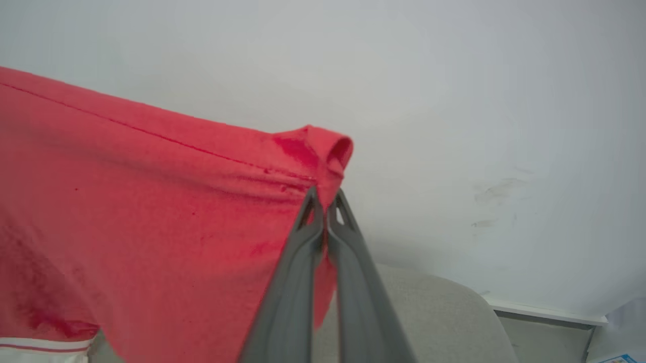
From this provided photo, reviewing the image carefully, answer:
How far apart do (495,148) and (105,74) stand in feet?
2.391

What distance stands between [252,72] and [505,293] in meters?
0.855

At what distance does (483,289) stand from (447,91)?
0.591 metres

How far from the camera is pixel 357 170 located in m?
0.497

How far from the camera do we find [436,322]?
0.371 metres

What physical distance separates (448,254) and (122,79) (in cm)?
79.9

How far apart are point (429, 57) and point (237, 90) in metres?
0.318

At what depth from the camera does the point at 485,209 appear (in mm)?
518

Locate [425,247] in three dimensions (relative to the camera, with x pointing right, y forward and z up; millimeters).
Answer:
(256, 603, -171)

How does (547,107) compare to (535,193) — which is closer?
(547,107)

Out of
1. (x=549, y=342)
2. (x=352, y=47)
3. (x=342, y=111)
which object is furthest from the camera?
(x=549, y=342)

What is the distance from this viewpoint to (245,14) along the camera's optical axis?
0.362 meters

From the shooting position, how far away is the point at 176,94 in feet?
1.473

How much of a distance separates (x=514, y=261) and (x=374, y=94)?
0.559 meters

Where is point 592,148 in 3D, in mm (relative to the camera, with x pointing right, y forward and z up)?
(480, 413, 52)

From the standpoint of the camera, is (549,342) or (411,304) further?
(549,342)

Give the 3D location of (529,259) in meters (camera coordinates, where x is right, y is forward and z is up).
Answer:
(0.512, 0.588, -0.201)

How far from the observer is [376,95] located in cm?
40.9

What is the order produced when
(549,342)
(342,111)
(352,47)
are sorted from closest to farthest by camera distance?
(352,47), (342,111), (549,342)

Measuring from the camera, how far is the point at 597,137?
0.401 metres

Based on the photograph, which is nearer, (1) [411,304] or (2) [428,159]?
(1) [411,304]

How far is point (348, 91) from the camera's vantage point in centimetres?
41.1

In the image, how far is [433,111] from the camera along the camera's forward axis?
414 millimetres
